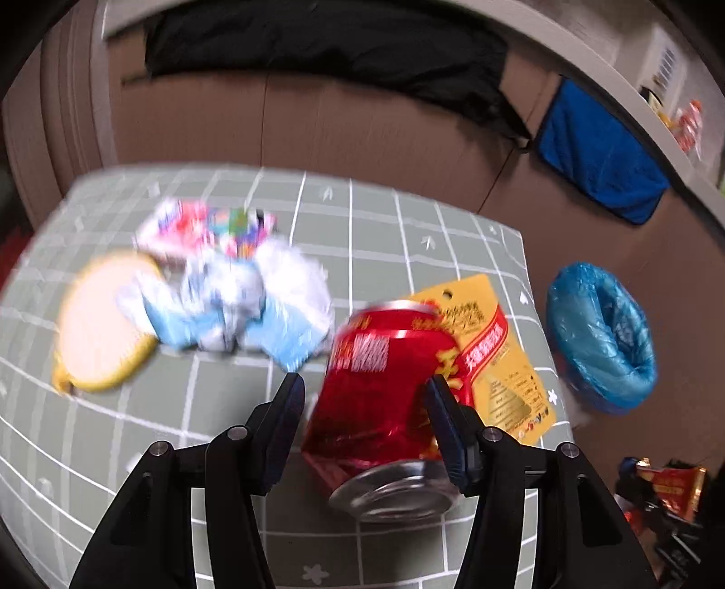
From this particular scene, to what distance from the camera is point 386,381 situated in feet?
0.397

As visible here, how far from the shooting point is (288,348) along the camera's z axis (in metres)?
0.146

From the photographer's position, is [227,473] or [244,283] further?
[244,283]

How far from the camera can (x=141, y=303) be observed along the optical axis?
0.124 m

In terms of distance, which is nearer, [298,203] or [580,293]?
[298,203]

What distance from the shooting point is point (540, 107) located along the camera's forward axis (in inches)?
11.40

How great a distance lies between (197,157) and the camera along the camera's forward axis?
0.469 meters

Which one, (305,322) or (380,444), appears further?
(305,322)

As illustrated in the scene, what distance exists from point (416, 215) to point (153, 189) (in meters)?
0.286

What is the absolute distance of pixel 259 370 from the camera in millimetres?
153

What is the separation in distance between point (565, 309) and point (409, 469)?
0.328 meters

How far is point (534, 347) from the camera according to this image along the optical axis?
0.207 meters

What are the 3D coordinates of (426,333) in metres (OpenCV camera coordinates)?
(0.029, 0.013, 0.126)

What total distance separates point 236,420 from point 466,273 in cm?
21.2

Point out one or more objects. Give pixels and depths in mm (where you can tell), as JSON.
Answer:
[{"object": "yellow round mat", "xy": [94, 321]}, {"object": "dented red can", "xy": [385, 399], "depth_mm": 119}, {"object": "green grid table", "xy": [135, 453]}]

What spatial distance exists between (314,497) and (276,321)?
0.097 metres

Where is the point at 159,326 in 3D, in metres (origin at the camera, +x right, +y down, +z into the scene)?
(-0.113, 0.011, 0.125)

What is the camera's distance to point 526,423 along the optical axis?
6.37 inches
